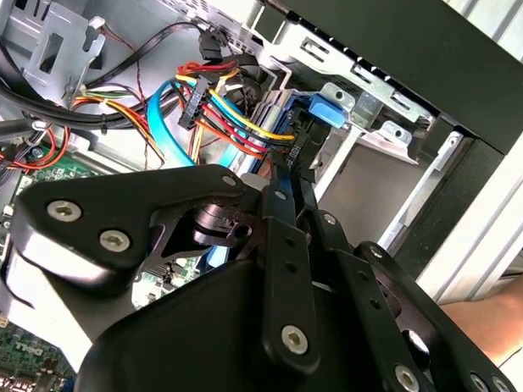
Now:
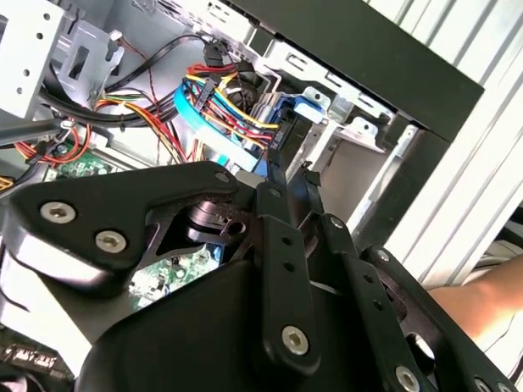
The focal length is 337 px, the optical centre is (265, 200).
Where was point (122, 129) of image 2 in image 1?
[103, 132]
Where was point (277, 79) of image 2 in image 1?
[286, 73]
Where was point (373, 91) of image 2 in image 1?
[411, 88]
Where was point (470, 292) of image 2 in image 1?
[492, 306]
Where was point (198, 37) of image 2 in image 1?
[193, 25]
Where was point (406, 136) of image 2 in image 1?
[448, 145]
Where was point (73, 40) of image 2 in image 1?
[44, 25]
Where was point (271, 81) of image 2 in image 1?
[278, 77]
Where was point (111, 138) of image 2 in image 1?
[95, 140]
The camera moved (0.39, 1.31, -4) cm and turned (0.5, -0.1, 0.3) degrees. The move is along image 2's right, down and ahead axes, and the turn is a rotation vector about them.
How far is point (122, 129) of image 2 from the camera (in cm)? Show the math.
Same point in image 1: (103, 132)
Lens distortion: small
With the camera's turn undone = (103, 132) rotated by (-0.5, 0.1, -0.3) degrees = (104, 136)
Parallax in x = 104 - 122 = -18 px
Pixels from centre = 104 - 265 = -161 px
Depth = (focal length * move right - pixels from centre * move ahead) / parallax = (337 * 0.39 - (-161) * (-4)) / (-18) = (131.43 - 644) / (-18) = -512.57 / (-18) = 28.5 cm
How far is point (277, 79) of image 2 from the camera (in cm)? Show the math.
Same point in image 1: (286, 73)
Lens distortion: small
With the camera's turn undone = (286, 73) rotated by (-0.5, 0.1, -0.3) degrees = (286, 76)
Parallax in x = 286 - 277 = 9 px, too small to triangulate
Depth by eye ≈ 23.9 cm
